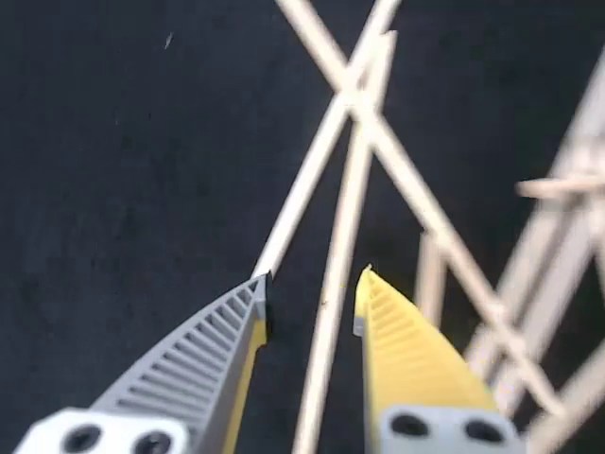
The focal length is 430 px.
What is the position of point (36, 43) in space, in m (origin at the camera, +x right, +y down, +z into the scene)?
(-0.117, -0.081, 0.196)

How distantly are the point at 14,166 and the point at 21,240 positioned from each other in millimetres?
33

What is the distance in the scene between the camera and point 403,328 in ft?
0.352

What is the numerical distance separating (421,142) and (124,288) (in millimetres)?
139

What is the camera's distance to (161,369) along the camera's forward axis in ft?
0.307

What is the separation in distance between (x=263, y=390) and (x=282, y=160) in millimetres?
95

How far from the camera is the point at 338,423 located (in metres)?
0.173

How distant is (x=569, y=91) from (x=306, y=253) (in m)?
0.121

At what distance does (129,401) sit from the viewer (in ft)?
0.274

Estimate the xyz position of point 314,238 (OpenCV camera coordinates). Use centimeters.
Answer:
(0.9, 0.7, 17.7)

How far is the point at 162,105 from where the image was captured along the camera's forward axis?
18.8 centimetres

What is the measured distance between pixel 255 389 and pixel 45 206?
0.122m

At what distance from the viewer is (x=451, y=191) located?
17.1 centimetres

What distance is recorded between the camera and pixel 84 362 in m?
0.187

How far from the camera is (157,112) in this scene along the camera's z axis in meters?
0.188

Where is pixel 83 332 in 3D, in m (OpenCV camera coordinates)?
(-0.091, 0.048, 0.188)

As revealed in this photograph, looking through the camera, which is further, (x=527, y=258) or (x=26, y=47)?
(x=26, y=47)

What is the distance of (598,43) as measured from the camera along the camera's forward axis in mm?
169

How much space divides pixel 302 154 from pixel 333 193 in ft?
0.068
